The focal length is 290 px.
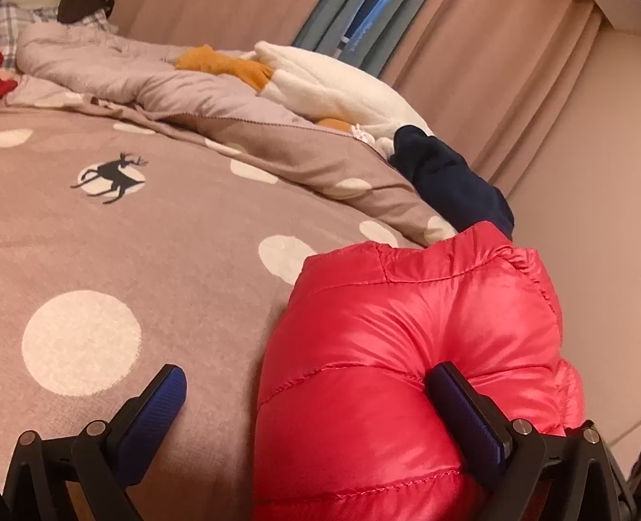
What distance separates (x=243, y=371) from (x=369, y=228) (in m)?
0.305

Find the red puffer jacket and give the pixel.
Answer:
[404,361]

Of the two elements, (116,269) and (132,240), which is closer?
(116,269)

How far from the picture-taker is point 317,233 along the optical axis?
31.5 centimetres

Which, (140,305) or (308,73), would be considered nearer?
(140,305)

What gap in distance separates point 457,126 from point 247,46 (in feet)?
3.037

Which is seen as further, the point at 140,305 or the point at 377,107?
the point at 377,107

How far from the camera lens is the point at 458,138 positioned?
1.071 meters

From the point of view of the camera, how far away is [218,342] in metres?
0.151

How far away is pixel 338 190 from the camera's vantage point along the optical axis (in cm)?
41.6

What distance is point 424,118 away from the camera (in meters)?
1.039

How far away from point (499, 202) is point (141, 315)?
631mm

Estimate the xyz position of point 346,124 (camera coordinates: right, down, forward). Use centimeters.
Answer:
(5.6, -28.3, 55.2)

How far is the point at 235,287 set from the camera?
0.193 metres

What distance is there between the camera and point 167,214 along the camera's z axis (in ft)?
0.711

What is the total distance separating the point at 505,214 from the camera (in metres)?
0.520

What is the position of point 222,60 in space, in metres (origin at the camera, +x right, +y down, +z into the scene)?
(-0.218, -0.470, 0.526)

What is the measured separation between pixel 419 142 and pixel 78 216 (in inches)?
20.38
